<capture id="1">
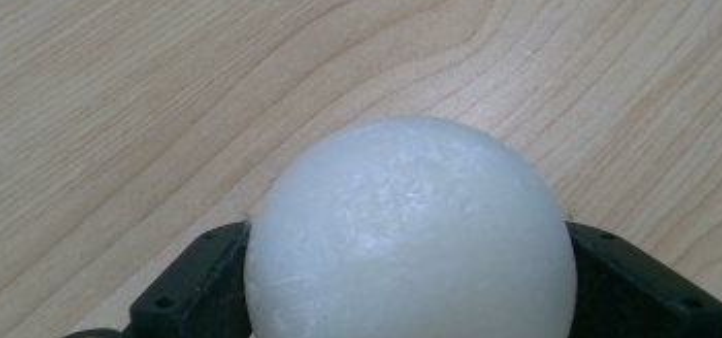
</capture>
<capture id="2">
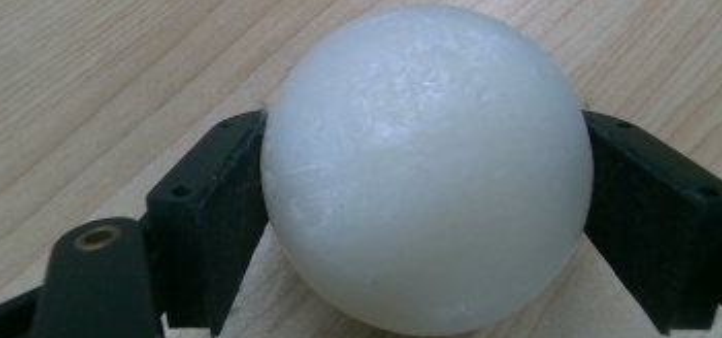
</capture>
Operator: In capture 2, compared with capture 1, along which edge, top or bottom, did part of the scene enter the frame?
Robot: bottom
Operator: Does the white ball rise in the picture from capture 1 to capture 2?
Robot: yes
